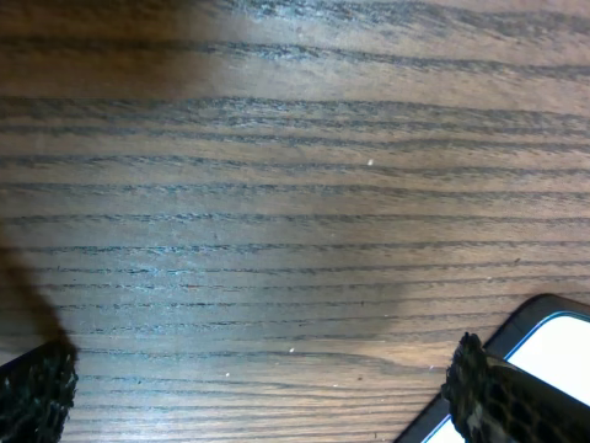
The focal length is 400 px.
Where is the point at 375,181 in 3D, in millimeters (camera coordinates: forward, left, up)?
(91, -18, 9)

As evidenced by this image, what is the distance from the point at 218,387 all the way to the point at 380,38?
0.321ft

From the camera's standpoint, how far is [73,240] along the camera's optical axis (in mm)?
78

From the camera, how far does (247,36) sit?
0.07 meters

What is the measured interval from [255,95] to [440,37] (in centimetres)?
3.7

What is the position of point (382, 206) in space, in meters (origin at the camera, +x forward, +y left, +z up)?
(0.095, -0.020, 0.004)

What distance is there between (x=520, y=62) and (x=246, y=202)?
64 mm

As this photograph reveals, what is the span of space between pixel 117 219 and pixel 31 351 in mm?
35

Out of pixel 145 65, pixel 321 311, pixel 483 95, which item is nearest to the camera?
pixel 145 65

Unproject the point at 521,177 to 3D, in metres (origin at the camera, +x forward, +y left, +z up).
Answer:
(0.103, -0.056, 0.011)

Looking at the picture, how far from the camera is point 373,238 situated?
0.10 metres

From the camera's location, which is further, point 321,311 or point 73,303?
point 321,311

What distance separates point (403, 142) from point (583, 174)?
0.06m

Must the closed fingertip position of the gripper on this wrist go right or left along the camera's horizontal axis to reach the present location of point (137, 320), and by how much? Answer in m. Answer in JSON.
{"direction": "left", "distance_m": 0.030}

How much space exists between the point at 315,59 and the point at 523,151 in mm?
58

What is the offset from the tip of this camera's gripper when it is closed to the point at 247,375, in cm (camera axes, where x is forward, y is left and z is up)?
(1.9, 0.6, -1.1)

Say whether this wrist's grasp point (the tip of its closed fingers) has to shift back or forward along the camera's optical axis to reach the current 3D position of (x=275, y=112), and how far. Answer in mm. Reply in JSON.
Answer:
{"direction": "back", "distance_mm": 19}

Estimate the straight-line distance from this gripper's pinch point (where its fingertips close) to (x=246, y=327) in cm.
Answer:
1.2

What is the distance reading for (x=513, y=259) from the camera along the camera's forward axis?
4.68 inches

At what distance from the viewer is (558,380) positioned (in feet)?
0.49

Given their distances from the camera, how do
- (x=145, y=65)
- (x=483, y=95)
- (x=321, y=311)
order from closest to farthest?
(x=145, y=65) < (x=483, y=95) < (x=321, y=311)

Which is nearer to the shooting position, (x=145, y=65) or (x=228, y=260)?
(x=145, y=65)

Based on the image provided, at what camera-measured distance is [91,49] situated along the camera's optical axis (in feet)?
0.20

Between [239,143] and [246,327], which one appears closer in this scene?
[239,143]

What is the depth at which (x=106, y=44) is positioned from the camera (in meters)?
0.06

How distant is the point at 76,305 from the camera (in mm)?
86

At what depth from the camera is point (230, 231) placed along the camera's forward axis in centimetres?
8.7
